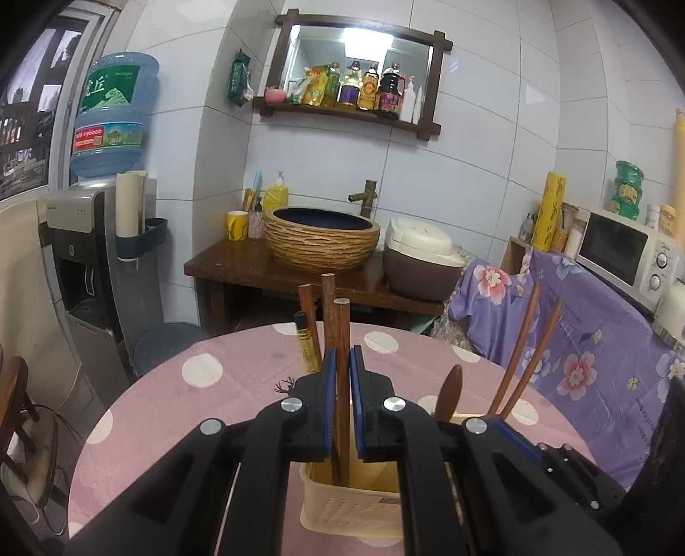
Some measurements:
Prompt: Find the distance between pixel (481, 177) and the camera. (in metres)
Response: Approximately 1.004 m.

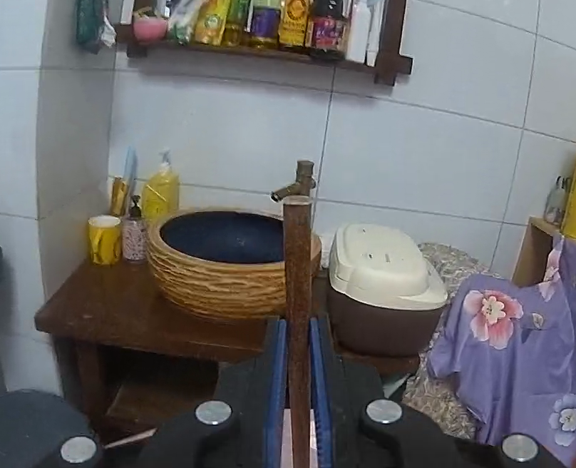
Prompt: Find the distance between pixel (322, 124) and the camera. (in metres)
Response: Approximately 1.148 m.

